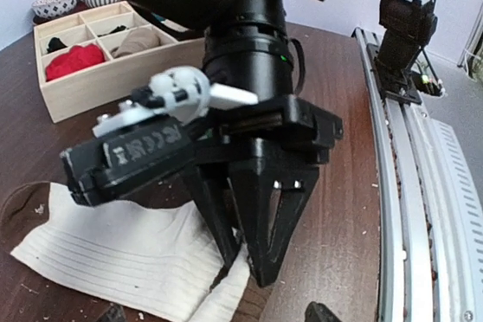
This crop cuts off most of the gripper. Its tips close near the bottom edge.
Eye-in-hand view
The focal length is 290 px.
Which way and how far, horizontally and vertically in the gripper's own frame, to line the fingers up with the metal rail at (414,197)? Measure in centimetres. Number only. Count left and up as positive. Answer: (-19.0, -3.6)
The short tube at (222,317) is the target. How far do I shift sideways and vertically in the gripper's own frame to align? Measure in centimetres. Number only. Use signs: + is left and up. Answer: (-0.3, -4.6)
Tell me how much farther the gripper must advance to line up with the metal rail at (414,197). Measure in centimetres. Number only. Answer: 14.2
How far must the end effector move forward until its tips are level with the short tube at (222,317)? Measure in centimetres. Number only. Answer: 3.5
